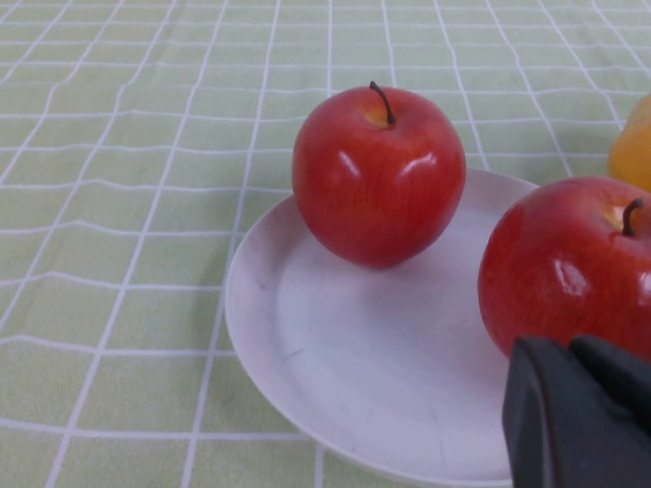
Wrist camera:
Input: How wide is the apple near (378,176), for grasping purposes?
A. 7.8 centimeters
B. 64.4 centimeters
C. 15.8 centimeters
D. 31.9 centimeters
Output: A. 7.8 centimeters
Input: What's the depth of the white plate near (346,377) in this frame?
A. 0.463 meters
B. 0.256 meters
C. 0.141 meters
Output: B. 0.256 meters
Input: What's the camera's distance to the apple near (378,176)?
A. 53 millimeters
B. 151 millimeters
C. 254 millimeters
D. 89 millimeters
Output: C. 254 millimeters
